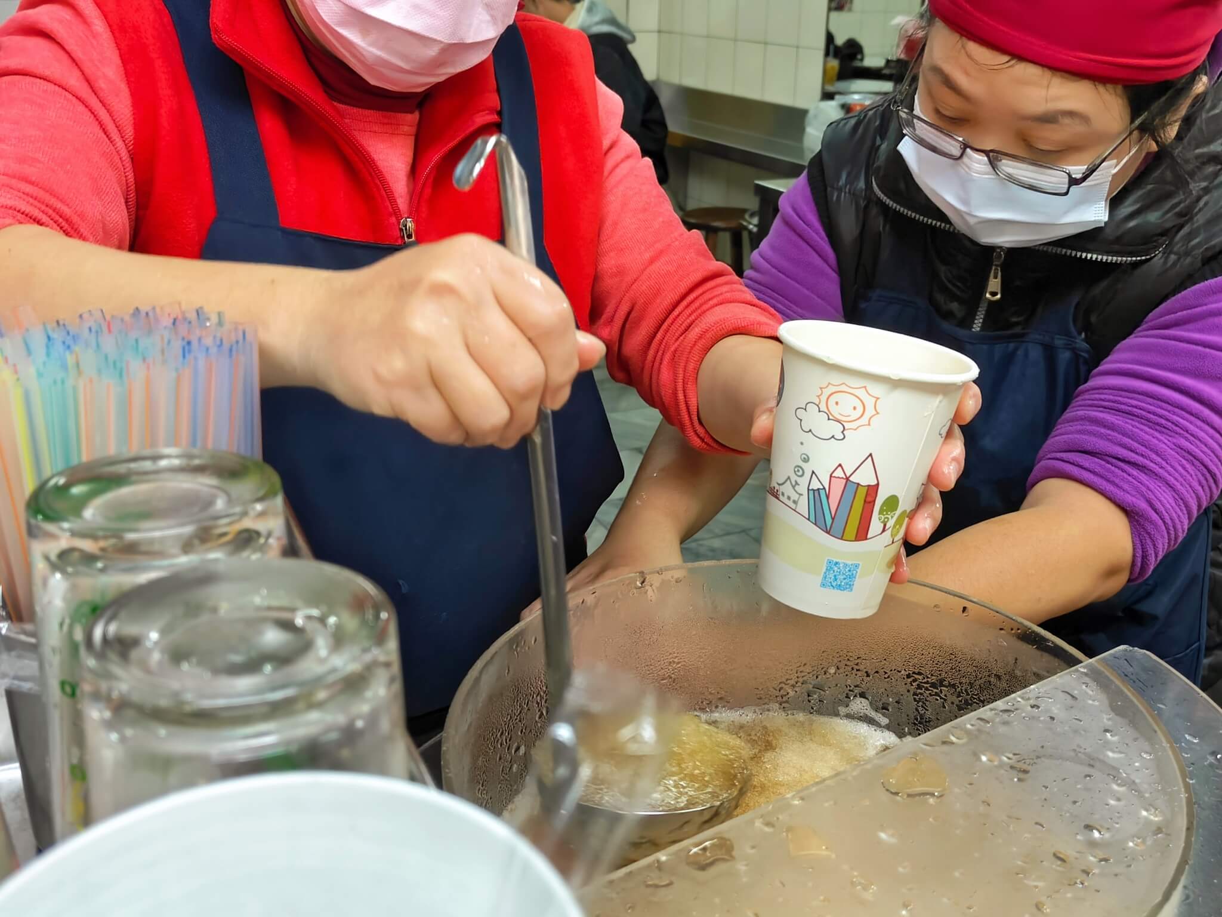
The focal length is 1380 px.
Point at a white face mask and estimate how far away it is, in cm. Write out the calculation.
Pixel: (1007, 199)
Opposite edges: (914, 177), (1105, 217)
Size in pixels = √((1105 − 914)² + (217 − 177)²) = 195 px
Real size ≈ 12.3 cm
Distance = focal length × real size / size in pixels = 1380 × 12.3 / 195 = 87.0 cm
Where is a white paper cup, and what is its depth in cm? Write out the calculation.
Pixel: (849, 459)
Opposite edges: (810, 613), (883, 332)
Size in pixels = √((883 − 810)² + (613 − 332)²) = 290 px
Real size ≈ 13.2 cm
Distance = focal length × real size / size in pixels = 1380 × 13.2 / 290 = 62.8 cm
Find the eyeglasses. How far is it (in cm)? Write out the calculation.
Pixel: (996, 157)
Opposite edges: (891, 108), (1086, 179)
Size in pixels = √((1086 − 891)² + (179 − 108)²) = 208 px
Real size ≈ 12.8 cm
Distance = focal length × real size / size in pixels = 1380 × 12.8 / 208 = 84.9 cm
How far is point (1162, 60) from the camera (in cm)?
77.7
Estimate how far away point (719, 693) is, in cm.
72.6
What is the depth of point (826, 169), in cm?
100.2
